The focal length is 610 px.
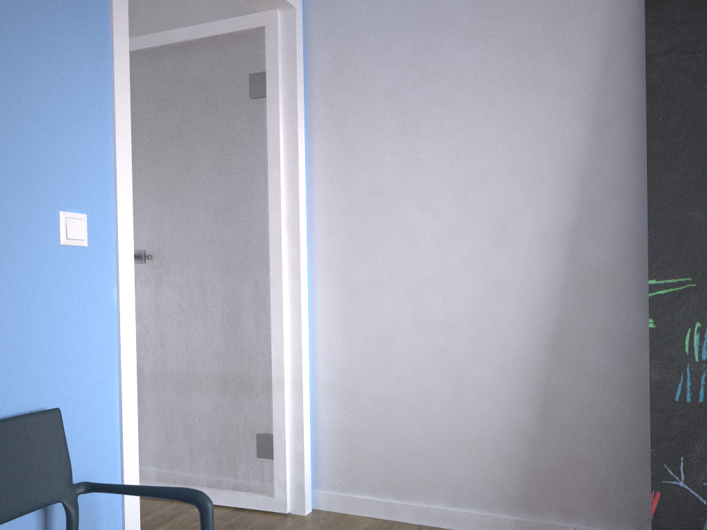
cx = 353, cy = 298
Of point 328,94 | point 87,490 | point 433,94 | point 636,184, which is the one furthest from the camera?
point 328,94

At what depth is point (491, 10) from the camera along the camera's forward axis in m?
2.25

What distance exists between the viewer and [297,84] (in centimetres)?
249

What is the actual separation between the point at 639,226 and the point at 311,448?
60.4 inches

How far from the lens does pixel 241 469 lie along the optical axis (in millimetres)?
2599

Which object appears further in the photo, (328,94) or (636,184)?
(328,94)

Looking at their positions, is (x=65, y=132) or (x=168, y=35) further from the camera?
(x=168, y=35)

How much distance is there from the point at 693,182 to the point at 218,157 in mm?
1795

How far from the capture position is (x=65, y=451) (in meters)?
1.38

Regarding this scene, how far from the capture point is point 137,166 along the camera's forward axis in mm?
2754

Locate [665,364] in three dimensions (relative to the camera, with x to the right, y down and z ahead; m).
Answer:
(0.97, 0.20, 1.90)

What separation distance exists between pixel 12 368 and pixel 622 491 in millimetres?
1907

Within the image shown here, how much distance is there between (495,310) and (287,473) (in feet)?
3.54

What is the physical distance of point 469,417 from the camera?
232cm

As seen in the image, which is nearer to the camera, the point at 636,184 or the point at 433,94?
the point at 636,184

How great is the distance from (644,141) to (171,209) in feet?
6.22

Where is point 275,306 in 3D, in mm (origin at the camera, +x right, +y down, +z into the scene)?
(-319, 33, 2515)

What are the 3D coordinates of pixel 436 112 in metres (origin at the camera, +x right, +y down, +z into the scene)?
(0.32, -0.72, 2.34)

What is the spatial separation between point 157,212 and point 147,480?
1.21 meters

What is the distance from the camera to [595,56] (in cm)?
211

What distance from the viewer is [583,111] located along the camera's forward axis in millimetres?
2128

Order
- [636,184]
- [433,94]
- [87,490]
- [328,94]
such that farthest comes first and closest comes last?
[328,94], [433,94], [636,184], [87,490]

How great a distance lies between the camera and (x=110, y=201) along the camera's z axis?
160cm
